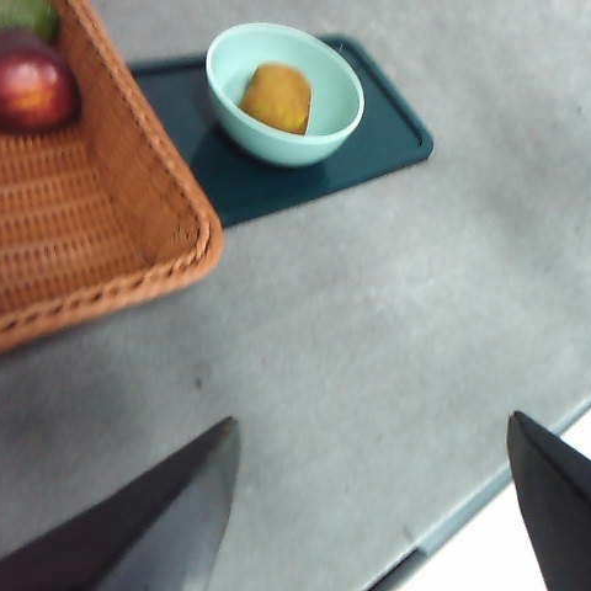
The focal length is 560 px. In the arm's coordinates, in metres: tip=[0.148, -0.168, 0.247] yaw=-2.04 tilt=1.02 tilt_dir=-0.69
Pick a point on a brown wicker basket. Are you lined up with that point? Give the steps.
Brown wicker basket: pixel (94, 221)
Where the gripper would land, going straight down: (238, 589)
Error right in the image ~ -0.125 m
Error up in the image ~ 0.206 m
Image right, in the arm's axes = (cos(yaw), sin(yaw)) = (cos(-2.04), sin(-2.04)) = (-0.452, -0.892)
Image up, in the arm's axes = (-sin(yaw), cos(yaw)) = (0.892, -0.452)
Move = error right * image right + error up * image up = -0.125 * (-0.452, -0.892) + 0.206 * (0.892, -0.452) = (0.240, 0.018) m
New position = tip + move = (0.148, -0.168) + (0.240, 0.018) = (0.388, -0.150) m
Length of the move = sqrt(0.240**2 + 0.018**2) = 0.241 m
Lined up (within 0.02 m)? 0.241 >= 0.02, so no
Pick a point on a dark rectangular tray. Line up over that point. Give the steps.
Dark rectangular tray: pixel (245, 187)
Where the gripper would land, going straight down: (238, 589)
Error right in the image ~ -0.035 m
Error up in the image ~ 0.274 m
Image right, in the arm's axes = (cos(yaw), sin(yaw)) = (cos(-2.04), sin(-2.04)) = (-0.452, -0.892)
Image up, in the arm's axes = (-sin(yaw), cos(yaw)) = (0.892, -0.452)
Move = error right * image right + error up * image up = -0.035 * (-0.452, -0.892) + 0.274 * (0.892, -0.452) = (0.260, -0.093) m
New position = tip + move = (0.148, -0.168) + (0.260, -0.093) = (0.408, -0.261) m
Length of the move = sqrt(0.260**2 + (-0.093)**2) = 0.276 m
Lined up before moving (within 0.02 m)? 0.276 >= 0.02, so no
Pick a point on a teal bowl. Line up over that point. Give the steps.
Teal bowl: pixel (239, 48)
Where the gripper would land, going straight down: (238, 589)
Error right in the image ~ -0.059 m
Error up in the image ~ 0.376 m
Image right, in the arm's axes = (cos(yaw), sin(yaw)) = (cos(-2.04), sin(-2.04)) = (-0.452, -0.892)
Image up, in the arm's axes = (-sin(yaw), cos(yaw)) = (0.892, -0.452)
Move = error right * image right + error up * image up = -0.059 * (-0.452, -0.892) + 0.376 * (0.892, -0.452) = (0.362, -0.117) m
New position = tip + move = (0.148, -0.168) + (0.362, -0.117) = (0.510, -0.285) m
Length of the move = sqrt(0.362**2 + (-0.117)**2) = 0.380 m
Lined up before moving (within 0.02 m)? 0.380 >= 0.02, so no
